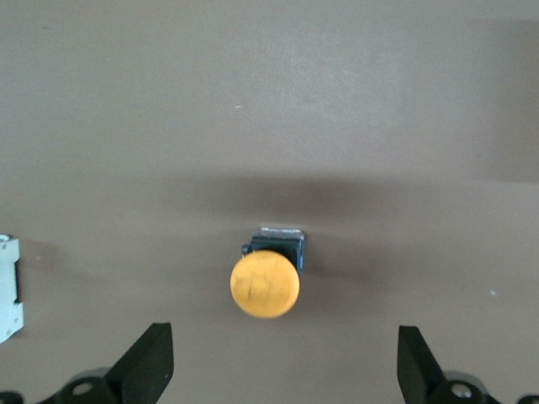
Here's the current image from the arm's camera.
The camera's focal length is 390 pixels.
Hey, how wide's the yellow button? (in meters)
0.039
